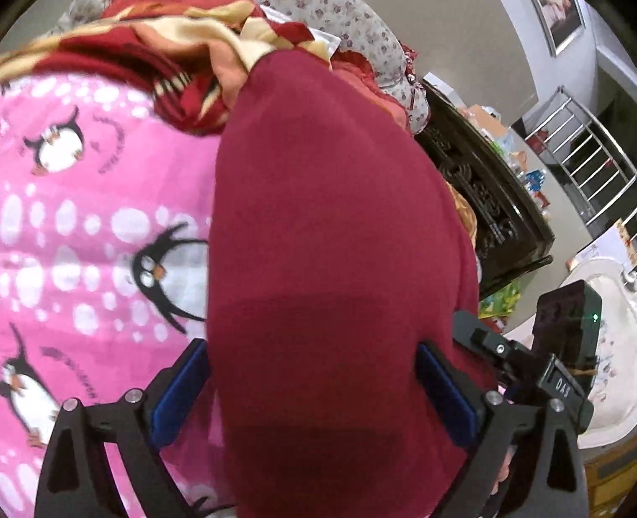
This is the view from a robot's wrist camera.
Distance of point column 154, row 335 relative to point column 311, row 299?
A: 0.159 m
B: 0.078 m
B
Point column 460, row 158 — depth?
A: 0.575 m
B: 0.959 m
B
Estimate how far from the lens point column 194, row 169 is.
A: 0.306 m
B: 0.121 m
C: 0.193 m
B
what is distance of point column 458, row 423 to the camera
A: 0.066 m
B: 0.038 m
A
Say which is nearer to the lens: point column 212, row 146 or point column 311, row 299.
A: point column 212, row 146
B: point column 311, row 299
B
